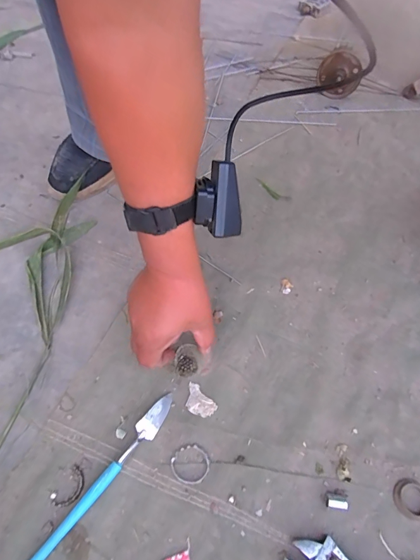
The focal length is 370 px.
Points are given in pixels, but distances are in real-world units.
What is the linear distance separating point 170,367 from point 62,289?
182 millimetres

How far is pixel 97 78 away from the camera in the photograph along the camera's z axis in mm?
249

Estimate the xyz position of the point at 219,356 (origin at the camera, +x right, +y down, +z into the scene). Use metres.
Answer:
(0.012, 0.094, 0.454)

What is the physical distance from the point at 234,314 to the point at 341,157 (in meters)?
0.382

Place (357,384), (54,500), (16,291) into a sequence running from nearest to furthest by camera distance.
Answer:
(54,500) < (357,384) < (16,291)

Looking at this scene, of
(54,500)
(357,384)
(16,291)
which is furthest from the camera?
(16,291)

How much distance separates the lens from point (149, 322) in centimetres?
38.0

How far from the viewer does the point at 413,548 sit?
1.171 ft

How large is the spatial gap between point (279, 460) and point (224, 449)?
60mm

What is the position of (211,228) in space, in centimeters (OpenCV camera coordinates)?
(0.2, -4.9, 34.9)

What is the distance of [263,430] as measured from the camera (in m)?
0.409

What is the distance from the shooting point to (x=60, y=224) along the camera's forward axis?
1.806 ft

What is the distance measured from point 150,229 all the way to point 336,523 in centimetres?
34.0

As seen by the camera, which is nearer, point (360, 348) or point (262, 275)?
point (360, 348)

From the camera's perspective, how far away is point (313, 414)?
1.375 feet

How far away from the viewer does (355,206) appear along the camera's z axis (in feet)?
1.970

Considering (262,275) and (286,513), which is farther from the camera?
(262,275)

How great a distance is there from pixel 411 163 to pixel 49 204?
630 millimetres

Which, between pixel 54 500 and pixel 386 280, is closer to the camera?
pixel 54 500

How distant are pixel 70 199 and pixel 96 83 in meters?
0.336

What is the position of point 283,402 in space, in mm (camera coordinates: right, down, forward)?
(86, 143, 427)

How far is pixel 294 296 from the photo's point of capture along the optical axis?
0.511m

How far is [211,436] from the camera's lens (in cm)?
40.5
